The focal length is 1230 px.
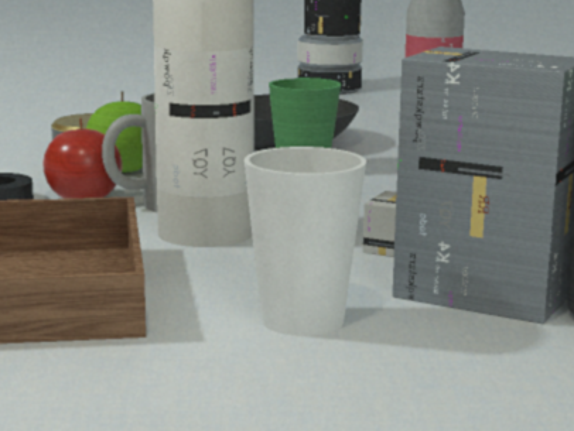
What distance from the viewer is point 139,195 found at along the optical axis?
1.094 meters

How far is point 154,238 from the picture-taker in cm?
96.8

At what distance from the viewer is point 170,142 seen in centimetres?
93.2

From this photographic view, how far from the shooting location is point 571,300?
79.6 cm

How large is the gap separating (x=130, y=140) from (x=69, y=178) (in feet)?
0.391

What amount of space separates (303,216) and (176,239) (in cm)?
23.5

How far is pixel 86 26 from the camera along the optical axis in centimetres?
227.3

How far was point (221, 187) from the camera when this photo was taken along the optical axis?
0.936m

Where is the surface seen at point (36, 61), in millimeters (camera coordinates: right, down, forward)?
(-377, -231, 1852)

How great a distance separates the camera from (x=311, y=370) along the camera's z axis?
2.337 ft

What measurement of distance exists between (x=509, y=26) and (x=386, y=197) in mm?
1474

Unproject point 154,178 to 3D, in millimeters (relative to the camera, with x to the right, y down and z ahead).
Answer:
(-111, -31, 1034)

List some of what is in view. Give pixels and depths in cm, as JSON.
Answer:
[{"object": "can", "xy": [330, 52], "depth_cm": 158.0}]

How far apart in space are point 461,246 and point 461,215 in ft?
0.069

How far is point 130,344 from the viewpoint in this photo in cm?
75.0
